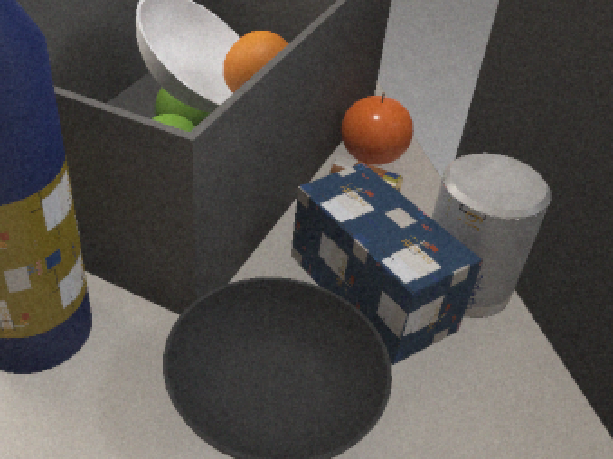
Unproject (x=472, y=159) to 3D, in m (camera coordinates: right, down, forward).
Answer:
(0.122, -0.052, 0.527)

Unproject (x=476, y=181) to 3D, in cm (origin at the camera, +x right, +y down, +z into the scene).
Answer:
(11.9, -3.5, 50.7)

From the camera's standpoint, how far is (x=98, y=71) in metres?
0.708

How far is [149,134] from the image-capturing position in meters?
0.427

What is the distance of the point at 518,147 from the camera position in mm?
1146

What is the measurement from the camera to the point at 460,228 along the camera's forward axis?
50.6 cm

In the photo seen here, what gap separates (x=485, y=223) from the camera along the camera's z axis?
492mm

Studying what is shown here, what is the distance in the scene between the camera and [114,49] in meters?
0.722

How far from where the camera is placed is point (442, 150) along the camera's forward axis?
1.984 meters

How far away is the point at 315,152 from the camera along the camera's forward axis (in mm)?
656

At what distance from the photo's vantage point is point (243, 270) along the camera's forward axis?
0.573 m
